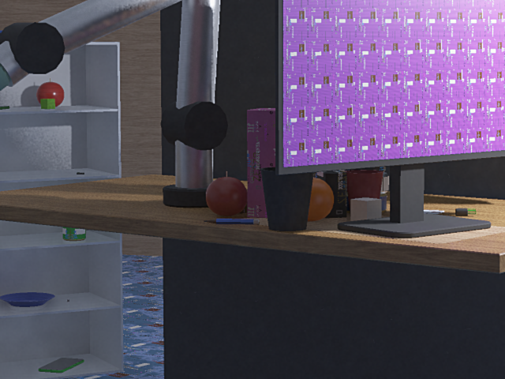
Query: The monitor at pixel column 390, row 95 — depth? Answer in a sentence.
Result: The depth is 8 ft.
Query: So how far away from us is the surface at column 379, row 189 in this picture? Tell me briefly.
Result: Maybe 9 ft.
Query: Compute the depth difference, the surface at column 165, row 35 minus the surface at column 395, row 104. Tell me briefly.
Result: About 3 ft further away.
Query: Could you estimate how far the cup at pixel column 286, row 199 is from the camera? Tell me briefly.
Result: About 8 ft.
